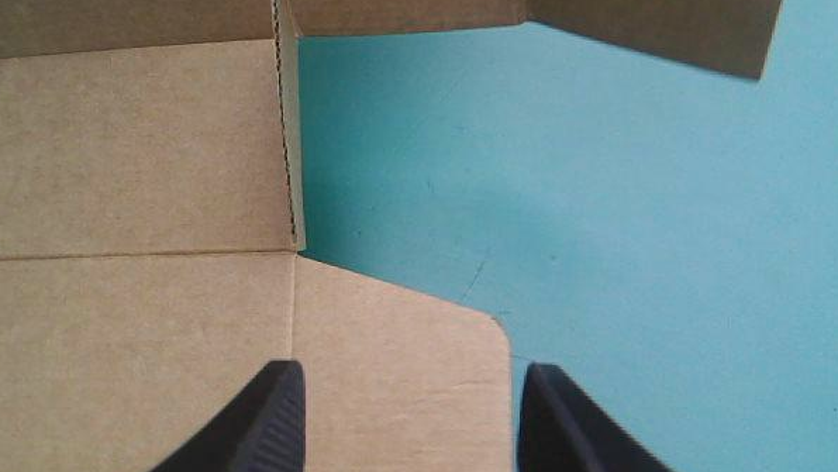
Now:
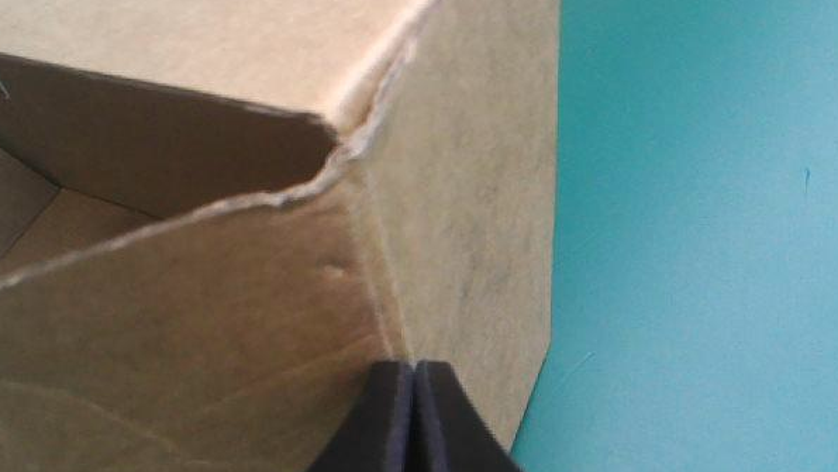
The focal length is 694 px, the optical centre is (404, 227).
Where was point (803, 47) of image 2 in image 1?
out of view
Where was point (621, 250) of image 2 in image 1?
[506, 80]
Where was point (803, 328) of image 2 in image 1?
[635, 102]
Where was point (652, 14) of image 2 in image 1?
out of view
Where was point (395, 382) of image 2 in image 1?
on the gripper
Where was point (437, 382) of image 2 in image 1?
on the gripper
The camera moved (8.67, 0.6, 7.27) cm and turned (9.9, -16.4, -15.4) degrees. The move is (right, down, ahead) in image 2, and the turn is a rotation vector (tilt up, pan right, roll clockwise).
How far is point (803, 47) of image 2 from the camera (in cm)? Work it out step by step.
In image 1: out of view, so can't triangulate
Depth ≈ 33.9 cm
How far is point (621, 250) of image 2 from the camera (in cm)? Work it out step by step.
In image 1: (506, 80)
Lens distortion: small
With the camera's turn undone = (506, 80) rotated by (-9.9, 16.4, 15.4) degrees = (741, 256)
Parallax in x = 741 - 621 = 120 px
Pixels from centre = 741 - 404 = 337 px
Depth = (focal length · move right - pixels from centre · move ahead) / parallax = (694 · 8.67 - 337 · 7.27) / 120 = (6016.98 - 2449.99) / 120 = 3566.99 / 120 = 29.7 cm
